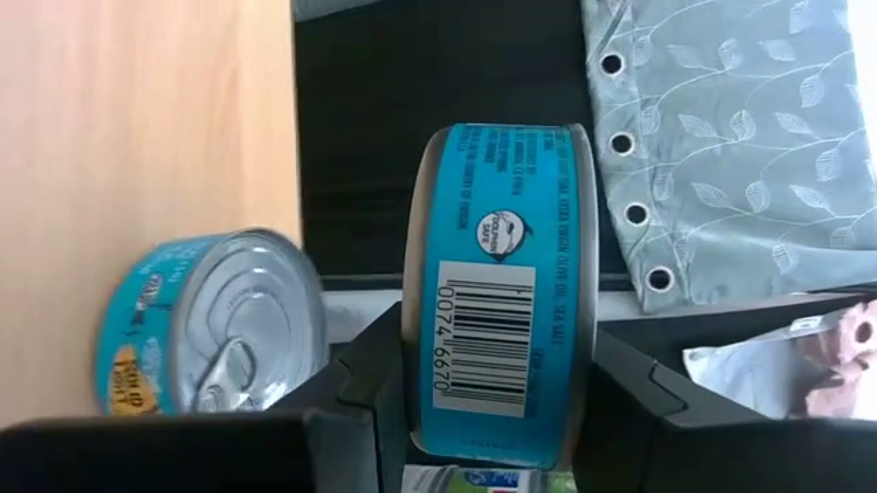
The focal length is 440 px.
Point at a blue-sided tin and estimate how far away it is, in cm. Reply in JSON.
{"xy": [500, 254], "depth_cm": 7.9}
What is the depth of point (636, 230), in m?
0.93
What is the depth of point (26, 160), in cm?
12.0
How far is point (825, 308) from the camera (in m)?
0.83
